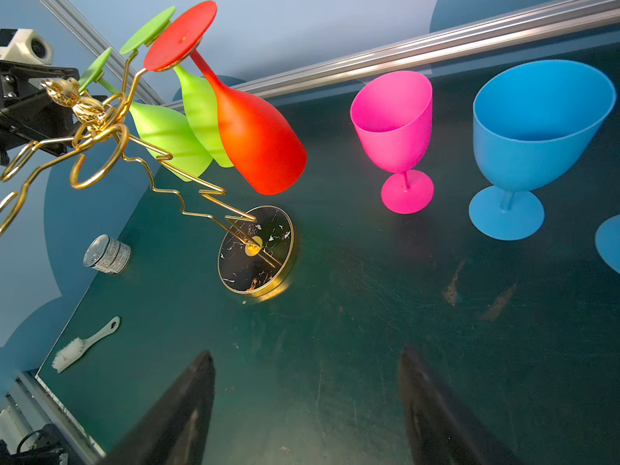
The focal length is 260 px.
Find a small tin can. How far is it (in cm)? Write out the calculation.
Pixel: (108, 254)
Endpoints: (89, 247), (126, 265)
Apparent size = √((126 − 89)² + (265 − 247)²) = 41 px
Physical size ≈ 9.5 cm
Distance from the camera = focal length × physical size / apparent size = 260 × 9.5 / 41 = 60.2 cm
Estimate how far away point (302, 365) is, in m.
0.347
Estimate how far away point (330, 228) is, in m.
0.430
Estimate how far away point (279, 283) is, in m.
0.419
